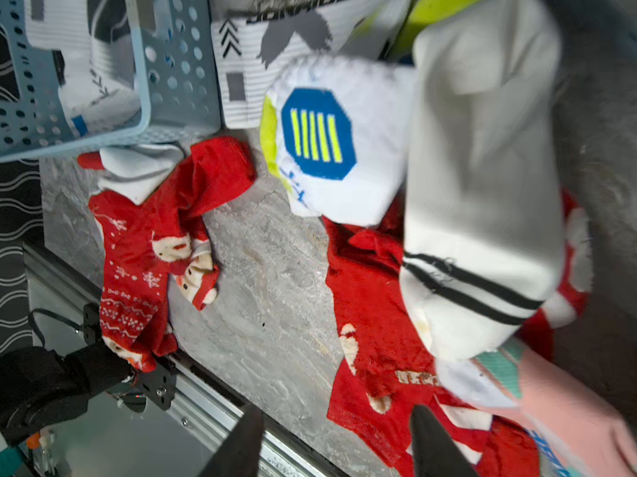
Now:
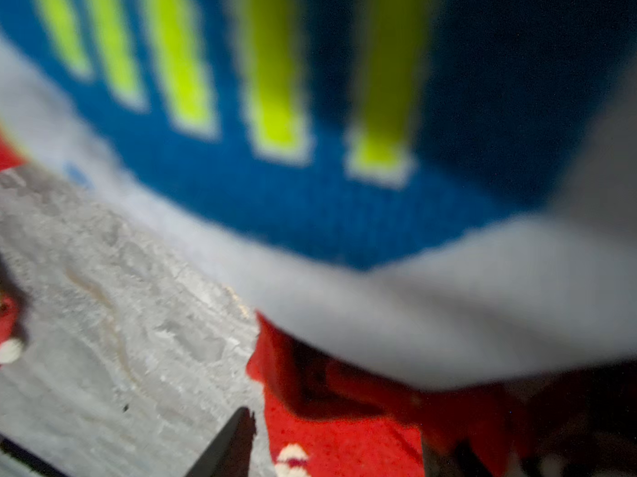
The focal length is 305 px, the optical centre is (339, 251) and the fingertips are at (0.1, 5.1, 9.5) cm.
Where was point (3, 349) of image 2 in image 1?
[208, 294]
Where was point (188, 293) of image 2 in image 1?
[298, 250]
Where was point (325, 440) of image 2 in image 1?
[363, 316]
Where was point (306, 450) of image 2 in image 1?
[354, 326]
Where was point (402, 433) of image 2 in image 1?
[397, 302]
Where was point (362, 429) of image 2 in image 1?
[378, 305]
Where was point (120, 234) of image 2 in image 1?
[269, 226]
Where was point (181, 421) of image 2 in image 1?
[291, 328]
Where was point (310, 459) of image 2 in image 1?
[356, 330]
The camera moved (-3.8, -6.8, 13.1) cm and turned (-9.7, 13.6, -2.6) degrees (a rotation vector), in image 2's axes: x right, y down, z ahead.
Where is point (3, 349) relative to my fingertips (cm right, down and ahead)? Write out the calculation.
Same point in image 1: (208, 294)
Lens distortion: small
Without the rotation = (208, 294) rotated by (9.7, -13.6, 2.6) degrees = (111, 236)
Parallax in y = 236 − 349 = -113 px
Pixels from centre = 236 − 251 = -15 px
Depth = (focal length × move down − pixels from centre × move ahead) ÷ parallax = (305 × (-6.8) − (-15) × 13.1) ÷ (-113) = (-2074 − (-196.5)) ÷ (-113) = -1877.5 ÷ (-113) = 16.6 cm
Right of the camera ≈ -18.3 cm
Down from the camera ≈ 5.0 cm
From the fingertips = (right, down, depth) − fingertips = (-18.3, 5.0, 16.6) − (0.1, 5.1, 9.5) = (-18.4, -0.1, 7.1) cm
Between the fingers? no
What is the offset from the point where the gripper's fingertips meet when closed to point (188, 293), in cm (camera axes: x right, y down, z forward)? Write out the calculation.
Same point in image 1: (298, 250)
Lens distortion: small
Without the rotation = (298, 250) rotated by (9.7, -13.6, 2.6) degrees = (220, 192)
Parallax in y = 192 − 293 = -101 px
Pixels from centre = 192 − 251 = -59 px
Depth = (focal length × move down − pixels from centre × move ahead) ÷ parallax = (305 × (-6.8) − (-59) × 13.1) ÷ (-101) = (-2074 − (-772.9)) ÷ (-101) = -1301.1 ÷ (-101) = 12.9 cm
Right of the camera = (x − centre x) × depth ÷ focal length = (188 − 339) × 12.9 ÷ 305 = -6.4 cm
Down from the camera = (y − centre y) × depth ÷ focal length = (293 − 251) × 12.9 ÷ 305 = 1.8 cm
From the fingertips = (right, down, depth) − fingertips = (-6.4, 1.8, 12.9) − (0.1, 5.1, 9.5) = (-6.5, -3.3, 3.4) cm
Between the fingers? no
